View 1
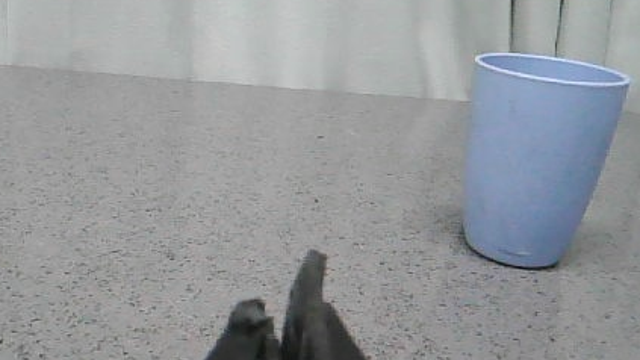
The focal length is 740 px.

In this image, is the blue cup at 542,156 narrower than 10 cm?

yes

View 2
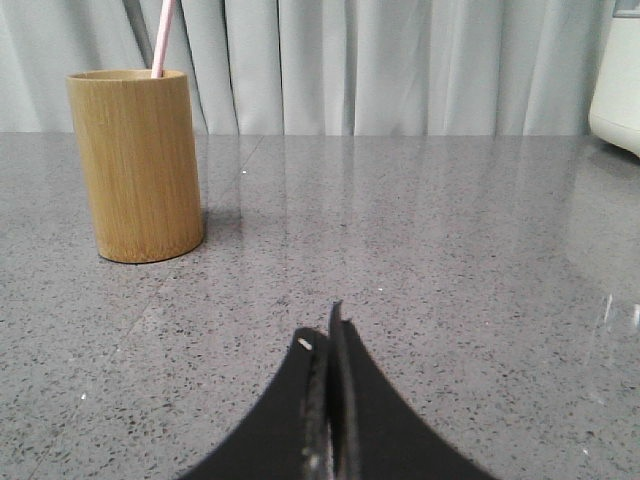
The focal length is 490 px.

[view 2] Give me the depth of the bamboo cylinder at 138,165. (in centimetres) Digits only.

33.6

